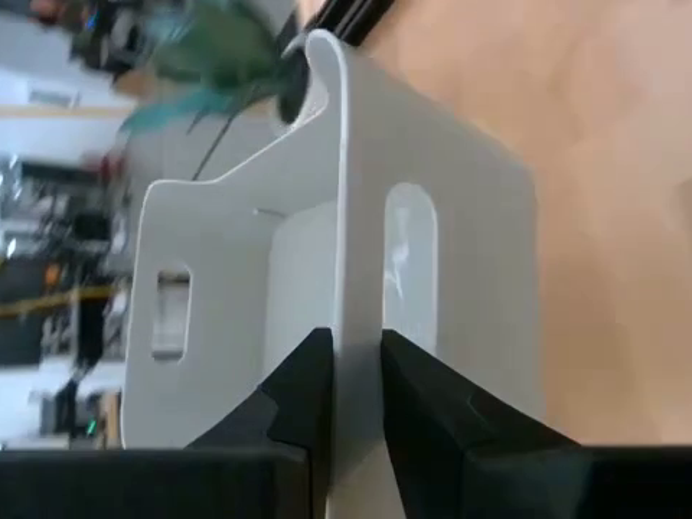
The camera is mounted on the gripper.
Now find how far the surface at (183, 265) is from the surface at (61, 214).
=> 5142 mm
depth of the surface at (71, 437)
=> 2587 mm
Compute the depth of the surface at (244, 38) in camera coordinates.
=> 405 mm
How far is the surface at (319, 392) to the surface at (71, 437)?
=> 3143 mm
depth from camera for the surface at (183, 265)
=> 257 mm
Estimate the distance that separates the surface at (244, 38) and the surface at (372, 293).
=> 379 mm
Give me the depth of the surface at (319, 392).
=> 70 mm
